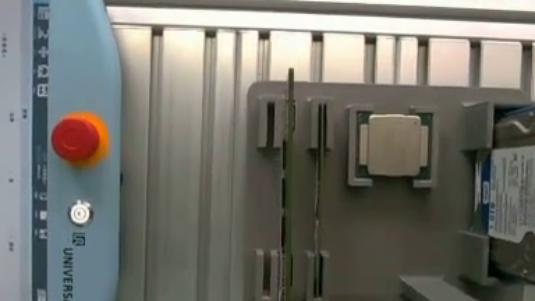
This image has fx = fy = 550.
Is the breadth of the round red button smaller than 2cm? Answer yes or no.
no

How much distance separates the camera from the round red button? Tell me briefly.
35.0cm or so.

